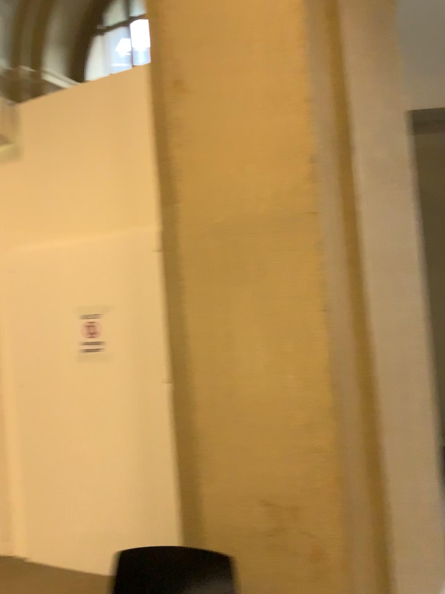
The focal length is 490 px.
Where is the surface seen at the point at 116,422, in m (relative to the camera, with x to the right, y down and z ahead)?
(-0.67, 0.79, 3.06)

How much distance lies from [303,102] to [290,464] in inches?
47.3

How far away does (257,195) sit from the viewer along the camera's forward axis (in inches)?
66.7

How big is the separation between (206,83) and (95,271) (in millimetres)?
1674

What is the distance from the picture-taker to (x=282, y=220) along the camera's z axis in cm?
166

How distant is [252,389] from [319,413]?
0.24m

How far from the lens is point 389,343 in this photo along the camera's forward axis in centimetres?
184

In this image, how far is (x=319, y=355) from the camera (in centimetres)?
161

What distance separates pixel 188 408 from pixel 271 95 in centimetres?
119

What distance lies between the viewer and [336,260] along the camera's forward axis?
1.65 m

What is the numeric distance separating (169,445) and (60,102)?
2335 mm

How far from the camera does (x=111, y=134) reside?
3127mm

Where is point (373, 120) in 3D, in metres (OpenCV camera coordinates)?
(0.57, -0.66, 1.88)

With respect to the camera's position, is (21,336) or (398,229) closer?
(398,229)

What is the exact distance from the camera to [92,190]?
3184mm

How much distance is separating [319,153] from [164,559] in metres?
1.42

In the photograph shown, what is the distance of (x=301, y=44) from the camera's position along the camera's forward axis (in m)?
1.64

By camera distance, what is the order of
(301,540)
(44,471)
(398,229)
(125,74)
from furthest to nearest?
1. (44,471)
2. (125,74)
3. (398,229)
4. (301,540)

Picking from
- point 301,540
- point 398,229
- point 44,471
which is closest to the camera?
point 301,540

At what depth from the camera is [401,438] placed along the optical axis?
1.83m

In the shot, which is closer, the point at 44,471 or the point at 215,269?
the point at 215,269

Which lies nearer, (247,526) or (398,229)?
(247,526)

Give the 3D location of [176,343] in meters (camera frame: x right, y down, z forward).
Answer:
(-0.20, 0.20, 2.07)
